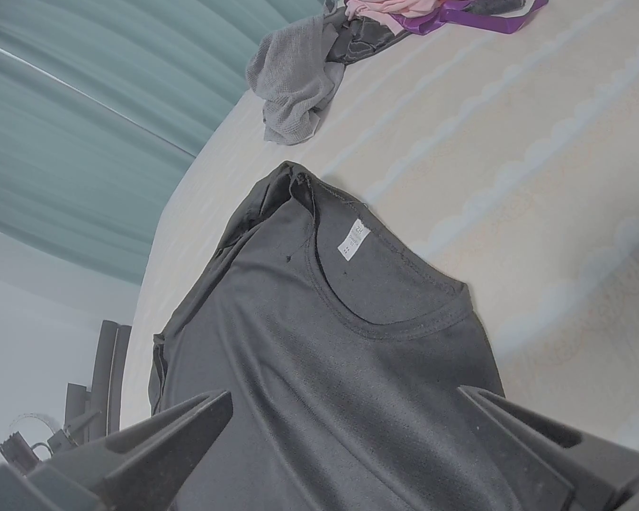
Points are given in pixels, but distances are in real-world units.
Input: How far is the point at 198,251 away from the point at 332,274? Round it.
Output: 39 centimeters
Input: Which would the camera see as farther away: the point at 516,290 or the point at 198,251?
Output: the point at 198,251
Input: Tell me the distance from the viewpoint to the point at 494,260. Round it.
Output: 12 centimeters
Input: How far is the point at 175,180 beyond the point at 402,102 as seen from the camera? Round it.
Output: 138 centimeters
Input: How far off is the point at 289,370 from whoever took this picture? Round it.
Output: 19 centimeters
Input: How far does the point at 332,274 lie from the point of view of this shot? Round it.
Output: 20 centimeters
